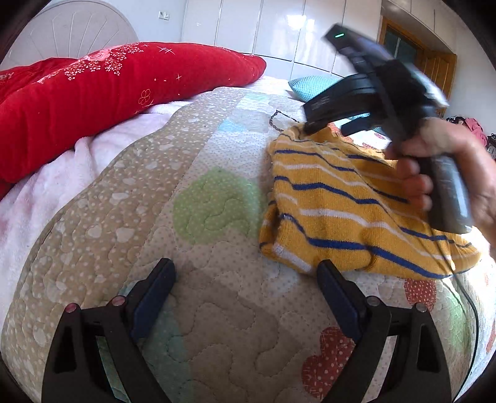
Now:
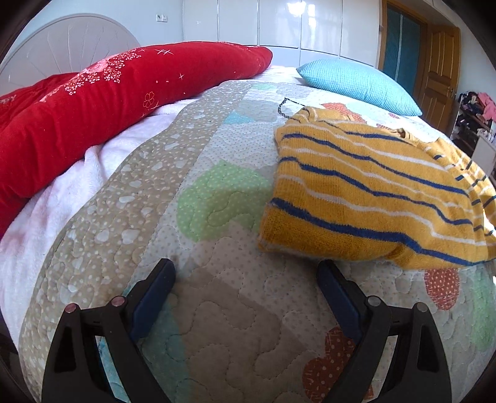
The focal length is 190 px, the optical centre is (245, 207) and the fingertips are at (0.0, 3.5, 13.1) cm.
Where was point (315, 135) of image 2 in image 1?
[306, 151]
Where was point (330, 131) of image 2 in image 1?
[319, 148]
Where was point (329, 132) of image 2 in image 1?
[317, 148]
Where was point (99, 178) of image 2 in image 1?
[90, 171]
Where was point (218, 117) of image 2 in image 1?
[212, 123]
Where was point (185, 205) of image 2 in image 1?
[182, 208]
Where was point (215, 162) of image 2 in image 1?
[210, 167]
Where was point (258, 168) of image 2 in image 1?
[252, 177]
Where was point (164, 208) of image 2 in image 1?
[159, 209]
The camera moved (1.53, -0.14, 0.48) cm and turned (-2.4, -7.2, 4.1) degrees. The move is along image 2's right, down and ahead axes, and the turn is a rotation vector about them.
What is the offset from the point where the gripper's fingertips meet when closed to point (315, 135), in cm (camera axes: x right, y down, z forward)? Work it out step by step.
In image 1: (306, 151)
Lens distortion: too large to triangulate
Depth ≈ 14.7 cm
Right of the camera ≈ 6.0 cm
Down from the camera ≈ -6.2 cm
From the fingertips = (right, down, depth) − fingertips = (6.0, -6.2, 14.7) − (0.0, 3.5, 13.1) = (6.0, -9.7, 1.6) cm
Between the fingers? no
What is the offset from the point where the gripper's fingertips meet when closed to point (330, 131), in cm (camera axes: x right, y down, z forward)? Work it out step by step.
In image 1: (319, 148)
Lens distortion: too large to triangulate
Depth ≈ 15.3 cm
Right of the camera ≈ 7.8 cm
Down from the camera ≈ -7.0 cm
From the fingertips = (right, down, depth) − fingertips = (7.8, -7.0, 15.3) − (0.0, 3.5, 13.1) = (7.8, -10.5, 2.2) cm
Between the fingers? no
